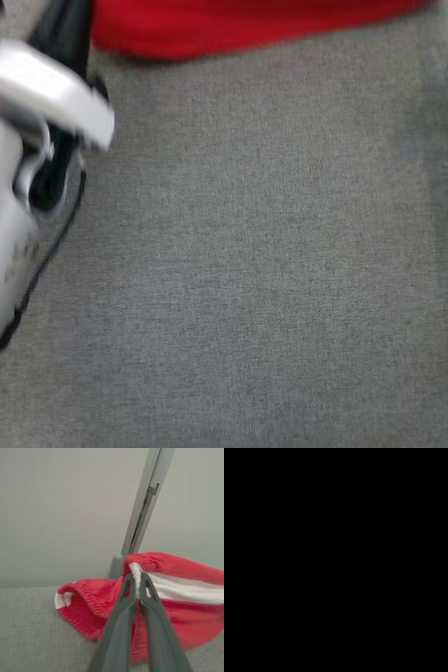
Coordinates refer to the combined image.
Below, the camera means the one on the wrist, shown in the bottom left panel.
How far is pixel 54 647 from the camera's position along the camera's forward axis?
19.0cm

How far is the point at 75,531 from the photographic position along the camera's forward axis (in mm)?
375

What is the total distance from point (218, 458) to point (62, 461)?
1.130 ft

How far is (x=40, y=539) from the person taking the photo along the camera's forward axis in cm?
36.8

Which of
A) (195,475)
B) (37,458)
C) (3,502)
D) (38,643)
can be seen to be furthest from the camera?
(195,475)

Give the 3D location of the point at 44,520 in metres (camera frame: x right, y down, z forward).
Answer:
(-0.136, -0.081, 0.345)

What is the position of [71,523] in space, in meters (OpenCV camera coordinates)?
(-0.087, -0.080, 0.360)

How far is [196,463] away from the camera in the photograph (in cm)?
33.0

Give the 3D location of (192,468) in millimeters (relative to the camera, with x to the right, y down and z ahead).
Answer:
(189, -217, 339)

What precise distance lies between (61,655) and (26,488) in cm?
28.5

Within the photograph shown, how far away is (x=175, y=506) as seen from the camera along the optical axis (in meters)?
0.40

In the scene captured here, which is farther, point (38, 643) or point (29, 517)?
point (29, 517)

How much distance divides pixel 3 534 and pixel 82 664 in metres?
0.30

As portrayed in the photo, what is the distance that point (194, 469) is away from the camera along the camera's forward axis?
340 mm

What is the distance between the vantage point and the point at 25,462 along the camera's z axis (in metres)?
0.28

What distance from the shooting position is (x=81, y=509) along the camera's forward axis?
347 mm

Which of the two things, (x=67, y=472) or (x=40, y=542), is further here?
(x=40, y=542)

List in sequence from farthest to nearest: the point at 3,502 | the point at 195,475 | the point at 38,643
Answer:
1. the point at 195,475
2. the point at 3,502
3. the point at 38,643

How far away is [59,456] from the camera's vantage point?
0.928ft

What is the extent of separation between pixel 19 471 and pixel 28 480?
1.9 centimetres

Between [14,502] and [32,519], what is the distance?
0.129 ft

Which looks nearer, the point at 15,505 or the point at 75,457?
the point at 75,457
